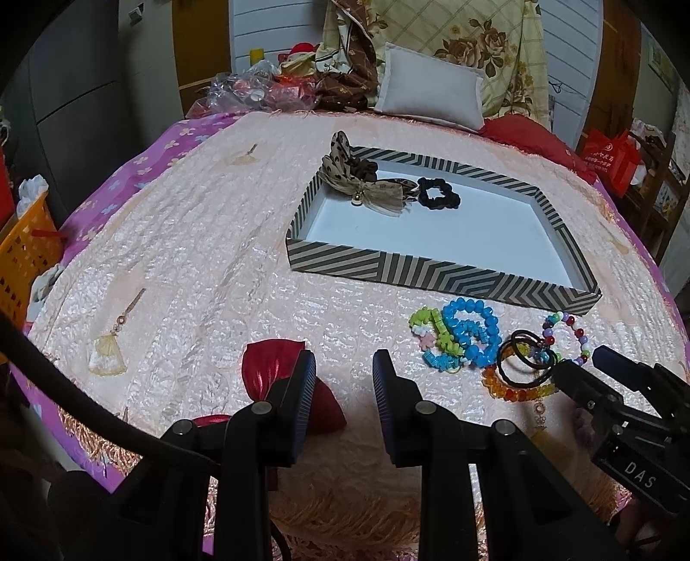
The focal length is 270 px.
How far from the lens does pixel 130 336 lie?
0.180 m

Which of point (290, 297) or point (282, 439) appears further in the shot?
point (290, 297)

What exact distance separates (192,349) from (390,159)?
0.344 metres

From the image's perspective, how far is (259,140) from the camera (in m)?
0.465

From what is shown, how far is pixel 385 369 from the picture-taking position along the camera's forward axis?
0.102m

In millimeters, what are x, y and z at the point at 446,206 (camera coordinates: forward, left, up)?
(306, -129, 106)

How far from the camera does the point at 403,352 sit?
0.618 feet

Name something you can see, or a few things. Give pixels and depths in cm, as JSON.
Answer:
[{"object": "red bow", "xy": [276, 367], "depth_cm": 16.2}]

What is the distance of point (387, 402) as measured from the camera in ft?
0.271

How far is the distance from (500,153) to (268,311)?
24.61 inches

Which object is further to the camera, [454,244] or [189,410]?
[454,244]

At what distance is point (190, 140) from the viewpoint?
0.490 meters

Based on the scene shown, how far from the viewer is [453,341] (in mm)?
184

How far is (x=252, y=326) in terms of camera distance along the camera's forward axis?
0.646 feet

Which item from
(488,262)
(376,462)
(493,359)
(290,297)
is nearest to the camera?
(376,462)

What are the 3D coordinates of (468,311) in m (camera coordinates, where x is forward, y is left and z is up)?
(0.212, -0.106, -0.019)

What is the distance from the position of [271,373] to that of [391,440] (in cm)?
11.0

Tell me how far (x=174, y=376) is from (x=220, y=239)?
0.519 feet
